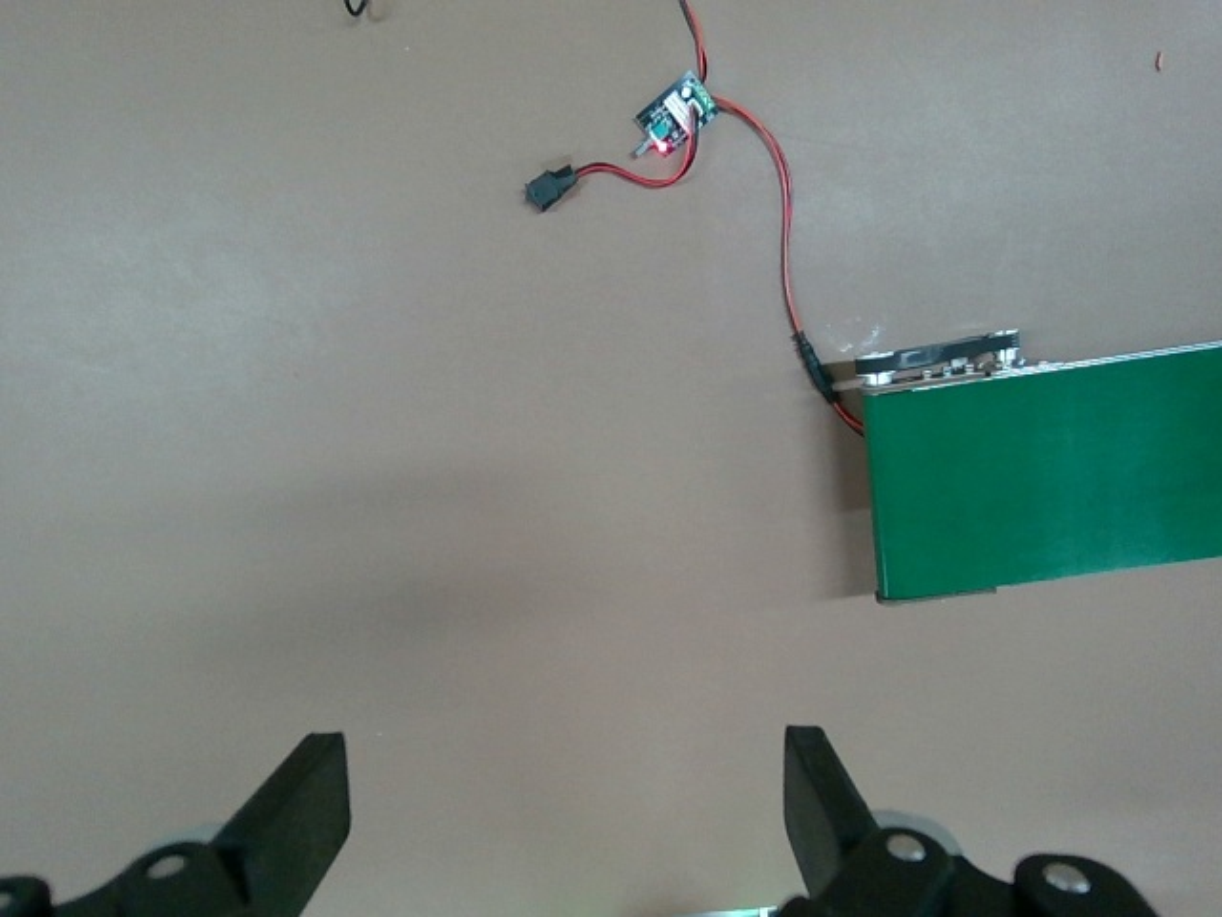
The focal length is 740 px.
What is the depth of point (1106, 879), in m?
0.09
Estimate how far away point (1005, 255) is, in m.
0.54
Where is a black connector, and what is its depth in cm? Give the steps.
Position in the image: (548, 186)
Opposite edges: (531, 201), (572, 169)
Size in pixels = √((572 − 531)² + (201 − 169)²) = 52 px
Real size ≈ 3.7 cm
Distance from the camera = focal length × real size ÷ size in pixels = 740 × 3.7 ÷ 52 = 52.7 cm
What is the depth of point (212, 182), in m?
0.54
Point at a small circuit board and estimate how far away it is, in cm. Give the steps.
Position in the image: (684, 106)
Opposite edges: (636, 149), (706, 89)
Size in pixels = √((706 − 636)² + (149 − 89)²) = 92 px
Real size ≈ 6.2 cm
Distance from the camera = focal length × real size ÷ size in pixels = 740 × 6.2 ÷ 92 = 49.9 cm
